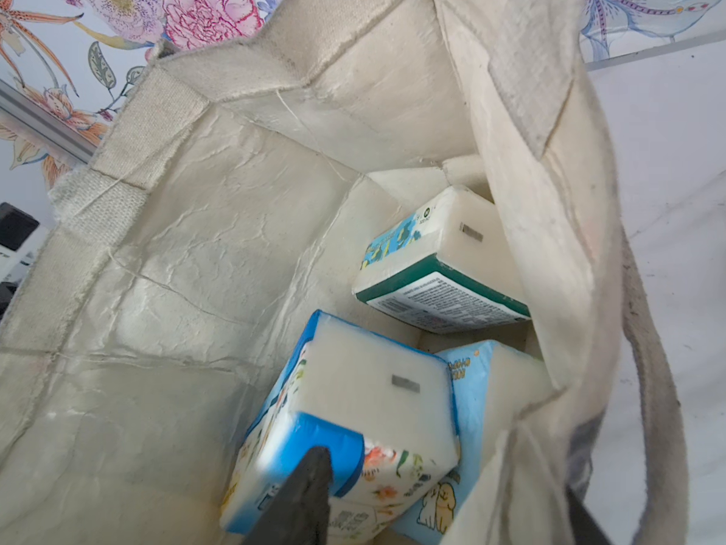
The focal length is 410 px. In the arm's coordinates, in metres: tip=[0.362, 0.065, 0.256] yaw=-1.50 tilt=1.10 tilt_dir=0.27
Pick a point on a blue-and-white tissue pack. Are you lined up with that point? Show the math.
Blue-and-white tissue pack: pixel (359, 396)
Spot straight below the gripper: (556, 516)
Offset right in the picture ≈ -0.067 m
Offset up in the picture ≈ 0.042 m
Picture right, in the arm's axes = (cos(yaw), sin(yaw)) = (cos(-1.50), sin(-1.50)) = (0.071, -0.997)
Picture up, in the arm's axes = (-sin(yaw), cos(yaw)) = (0.997, 0.071)
Move = offset right × picture right + offset up × picture up = -0.067 × (0.071, -0.997) + 0.042 × (0.997, 0.071) = (0.037, 0.070) m
Target = tip + move = (0.362, 0.065) + (0.037, 0.070) = (0.399, 0.135) m
Distance to move = √(0.037² + 0.070²) = 0.079 m
Lined up (within 0.02 m)? 0.079 ≥ 0.02, so no
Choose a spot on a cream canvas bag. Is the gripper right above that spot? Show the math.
Cream canvas bag: pixel (408, 84)
Spot straight below the gripper: (556, 516)
Offset right in the picture ≈ -0.011 m
Offset up in the picture ≈ 0.148 m
Picture right, in the arm's axes = (cos(yaw), sin(yaw)) = (cos(-1.50), sin(-1.50)) = (0.071, -0.997)
Picture up, in the arm's axes = (-sin(yaw), cos(yaw)) = (0.997, 0.071)
Move = offset right × picture right + offset up × picture up = -0.011 × (0.071, -0.997) + 0.148 × (0.997, 0.071) = (0.147, 0.021) m
Target = tip + move = (0.362, 0.065) + (0.147, 0.021) = (0.509, 0.086) m
Distance to move = √(0.147² + 0.021²) = 0.148 m
Lined up (within 0.02 m)? 0.148 ≥ 0.02, so no
